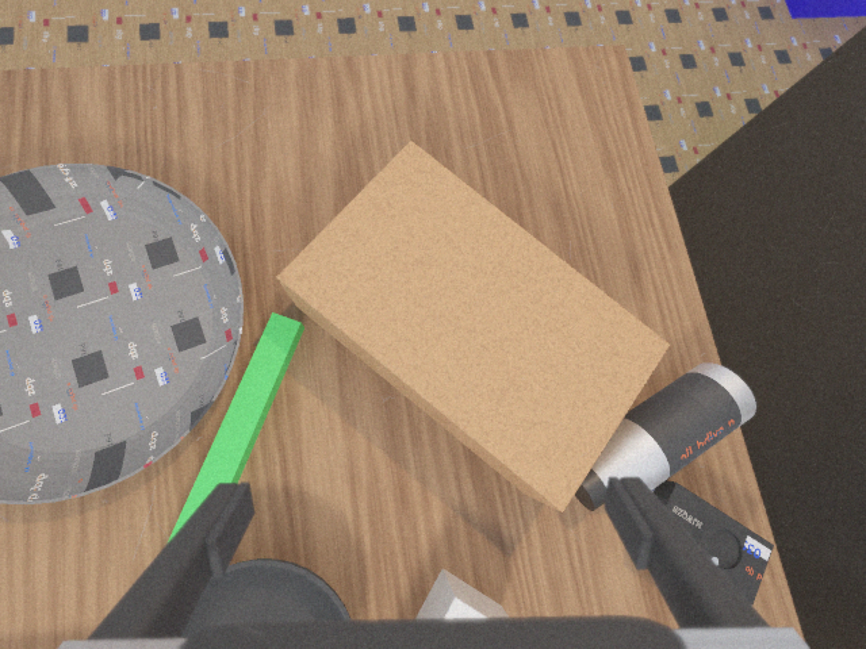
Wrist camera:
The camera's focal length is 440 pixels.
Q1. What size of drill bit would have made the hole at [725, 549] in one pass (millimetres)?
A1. Around 26 mm.

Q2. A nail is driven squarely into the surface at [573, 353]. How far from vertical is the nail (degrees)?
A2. Around 0°.

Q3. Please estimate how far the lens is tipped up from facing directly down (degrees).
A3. Around 15°.

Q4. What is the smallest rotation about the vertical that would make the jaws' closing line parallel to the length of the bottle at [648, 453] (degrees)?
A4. Around 29°.

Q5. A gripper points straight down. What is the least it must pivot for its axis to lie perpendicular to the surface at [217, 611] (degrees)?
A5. Around 37°.

